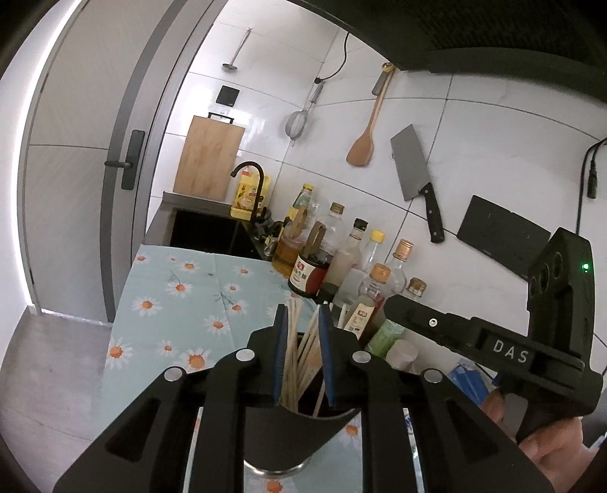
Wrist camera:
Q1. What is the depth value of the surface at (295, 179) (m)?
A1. I'd estimate 0.962 meters.

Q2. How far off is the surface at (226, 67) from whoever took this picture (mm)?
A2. Maybe 756 millimeters.

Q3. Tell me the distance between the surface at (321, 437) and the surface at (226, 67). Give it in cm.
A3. approx 121.0 centimeters

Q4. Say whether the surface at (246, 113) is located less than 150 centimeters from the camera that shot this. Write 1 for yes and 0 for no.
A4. 1

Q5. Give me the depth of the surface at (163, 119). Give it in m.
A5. That's 0.771 meters.

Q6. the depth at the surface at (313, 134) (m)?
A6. It's roughly 0.885 meters from the lens.

